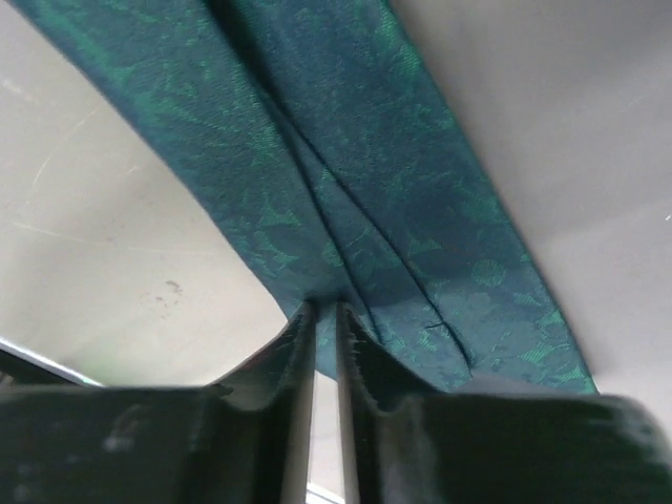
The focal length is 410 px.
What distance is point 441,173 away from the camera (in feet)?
0.35

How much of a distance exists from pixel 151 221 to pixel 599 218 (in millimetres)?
136

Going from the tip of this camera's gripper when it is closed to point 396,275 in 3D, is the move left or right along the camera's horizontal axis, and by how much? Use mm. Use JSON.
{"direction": "right", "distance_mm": 24}

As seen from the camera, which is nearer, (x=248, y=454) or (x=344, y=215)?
(x=248, y=454)

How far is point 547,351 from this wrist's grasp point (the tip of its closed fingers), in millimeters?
86

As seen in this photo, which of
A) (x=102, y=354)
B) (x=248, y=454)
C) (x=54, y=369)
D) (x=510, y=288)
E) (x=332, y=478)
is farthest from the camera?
(x=332, y=478)

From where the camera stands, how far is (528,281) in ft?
0.43

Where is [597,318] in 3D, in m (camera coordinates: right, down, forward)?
(0.095, 0.023, 0.148)

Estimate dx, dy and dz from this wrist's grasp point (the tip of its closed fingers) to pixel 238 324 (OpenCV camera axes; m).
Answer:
(-0.037, 0.009, 0.025)

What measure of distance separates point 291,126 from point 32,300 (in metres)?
0.15

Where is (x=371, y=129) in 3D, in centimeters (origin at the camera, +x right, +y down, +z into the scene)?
(0.9, -3.1, 10.0)

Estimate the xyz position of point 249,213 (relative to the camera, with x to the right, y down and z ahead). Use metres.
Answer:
(-0.025, -0.012, 0.120)

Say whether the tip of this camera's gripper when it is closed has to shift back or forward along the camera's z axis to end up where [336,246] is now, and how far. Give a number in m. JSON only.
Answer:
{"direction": "back", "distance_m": 0.020}

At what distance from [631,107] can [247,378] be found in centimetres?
10.3

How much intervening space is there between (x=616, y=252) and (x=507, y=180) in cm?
4.7

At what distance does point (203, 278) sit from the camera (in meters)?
0.15

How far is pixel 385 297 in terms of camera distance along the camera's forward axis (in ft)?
0.47

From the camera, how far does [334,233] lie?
125 millimetres

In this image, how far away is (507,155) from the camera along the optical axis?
10.4 cm

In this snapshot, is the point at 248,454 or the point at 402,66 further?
the point at 402,66

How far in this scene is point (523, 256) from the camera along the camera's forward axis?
0.410 ft

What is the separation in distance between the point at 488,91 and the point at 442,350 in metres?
0.10

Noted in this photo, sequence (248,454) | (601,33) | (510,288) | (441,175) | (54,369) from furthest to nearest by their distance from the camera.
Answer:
(54,369)
(510,288)
(441,175)
(601,33)
(248,454)

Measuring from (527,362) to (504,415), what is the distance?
0.472 ft

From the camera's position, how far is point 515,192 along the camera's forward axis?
11.2 centimetres

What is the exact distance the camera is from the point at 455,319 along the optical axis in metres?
0.15

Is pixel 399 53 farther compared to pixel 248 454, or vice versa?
pixel 399 53
